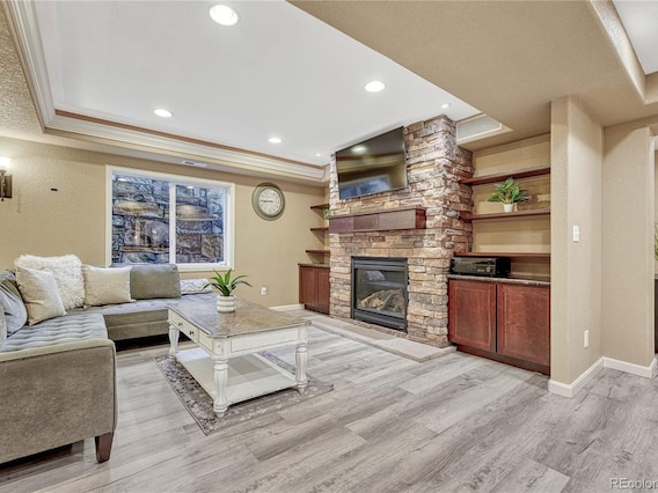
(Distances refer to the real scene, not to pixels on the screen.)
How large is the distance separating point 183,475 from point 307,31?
8.80 feet

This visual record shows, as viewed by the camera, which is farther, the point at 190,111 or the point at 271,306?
the point at 271,306

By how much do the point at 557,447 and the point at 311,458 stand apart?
1.37 metres

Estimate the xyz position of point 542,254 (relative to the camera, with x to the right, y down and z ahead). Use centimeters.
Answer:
(192, 7, 297)

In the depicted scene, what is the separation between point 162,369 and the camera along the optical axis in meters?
2.77

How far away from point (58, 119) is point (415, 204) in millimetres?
3970

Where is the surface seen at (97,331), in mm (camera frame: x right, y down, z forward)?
(-1803, 662, 2392)

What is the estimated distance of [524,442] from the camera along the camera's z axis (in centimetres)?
187

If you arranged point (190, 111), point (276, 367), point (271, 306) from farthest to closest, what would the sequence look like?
point (271, 306)
point (190, 111)
point (276, 367)

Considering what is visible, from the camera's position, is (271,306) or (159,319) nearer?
(159,319)

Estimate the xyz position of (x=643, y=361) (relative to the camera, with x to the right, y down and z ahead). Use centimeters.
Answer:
(270, 99, 288)

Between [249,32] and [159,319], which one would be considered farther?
[159,319]

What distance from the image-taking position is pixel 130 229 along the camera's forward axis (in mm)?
4207

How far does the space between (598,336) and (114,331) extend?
4616 millimetres

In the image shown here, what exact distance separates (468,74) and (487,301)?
209cm

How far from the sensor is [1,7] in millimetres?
1562

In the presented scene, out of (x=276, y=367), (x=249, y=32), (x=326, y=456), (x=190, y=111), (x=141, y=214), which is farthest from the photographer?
(x=141, y=214)

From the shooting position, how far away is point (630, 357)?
2944 millimetres

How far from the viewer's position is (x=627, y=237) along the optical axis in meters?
2.93

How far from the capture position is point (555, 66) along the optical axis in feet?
6.75

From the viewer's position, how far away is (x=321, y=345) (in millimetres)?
3602

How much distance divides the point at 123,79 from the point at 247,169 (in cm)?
216

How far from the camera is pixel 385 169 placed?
402 cm
